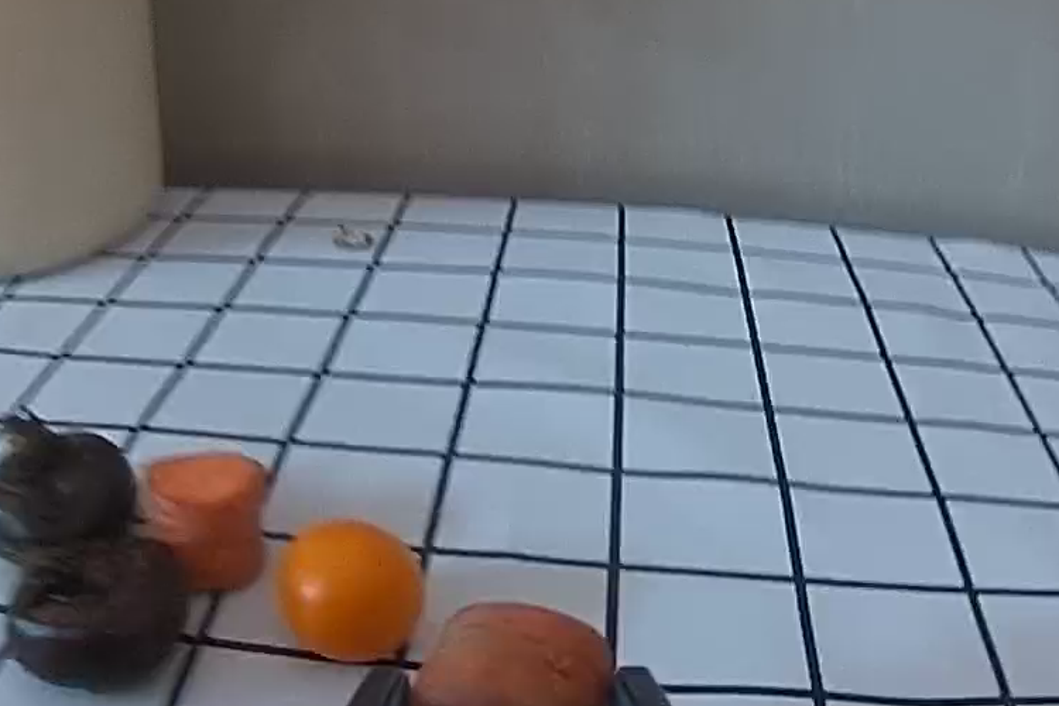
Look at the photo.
Compute the norm of the vector from the small orange seen at (350, 590) to the dark fruit seen at (60, 487). 0.083 m.
Tell me if the small orange seen at (350, 590) would slide into a 0.015 m opening without touching the sides. Write 1 for yes and 0 for no. 0
i need the depth for the small orange seen at (350, 590) 0.223 m.
